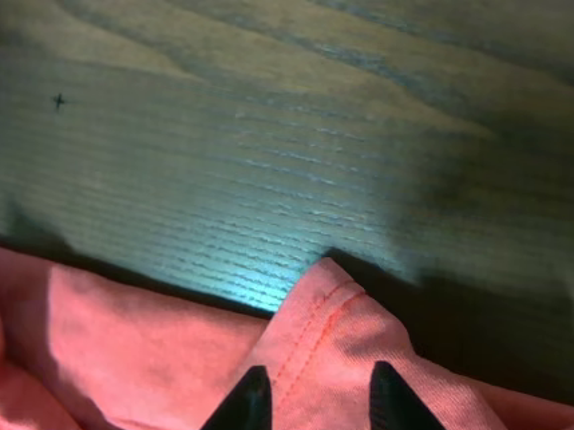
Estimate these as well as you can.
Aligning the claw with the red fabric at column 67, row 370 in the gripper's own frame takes 9 cm to the left and 4 cm down.
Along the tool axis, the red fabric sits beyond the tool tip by 5 cm.
